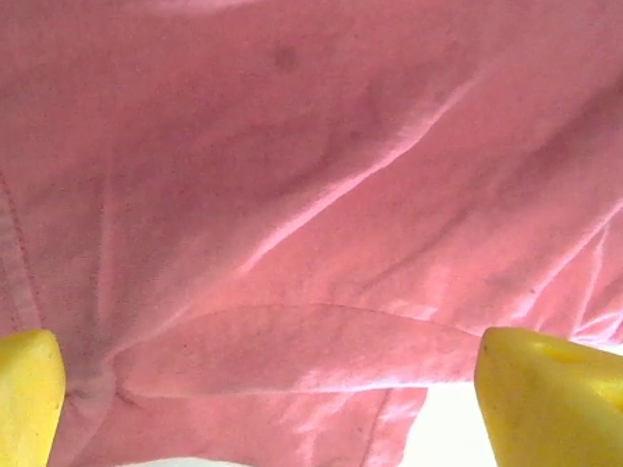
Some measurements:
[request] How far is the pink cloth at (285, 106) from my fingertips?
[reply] Approximately 10.2 cm.
